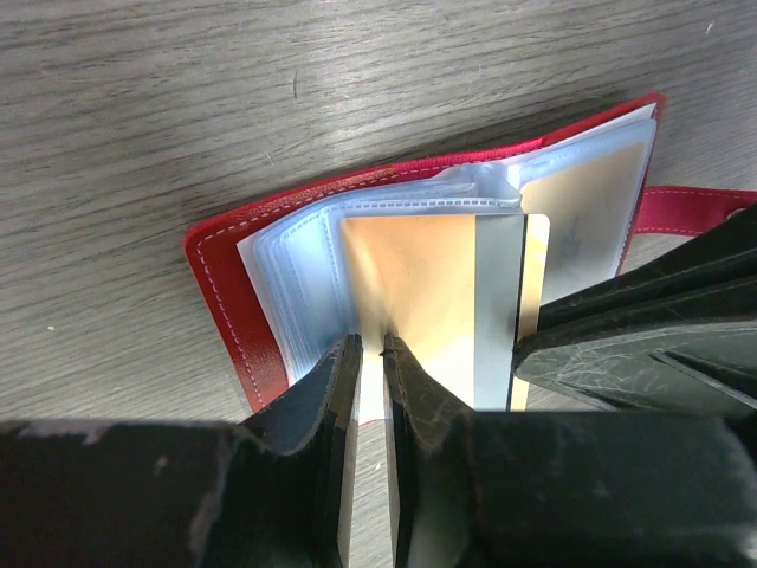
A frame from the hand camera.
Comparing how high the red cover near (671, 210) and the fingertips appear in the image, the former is higher.
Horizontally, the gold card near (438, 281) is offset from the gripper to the right.
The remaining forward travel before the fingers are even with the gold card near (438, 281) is 0.7 cm.
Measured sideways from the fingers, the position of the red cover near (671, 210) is 11.6 cm to the right.
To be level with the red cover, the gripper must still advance 5.4 cm.
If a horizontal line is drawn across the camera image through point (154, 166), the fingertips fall below it.
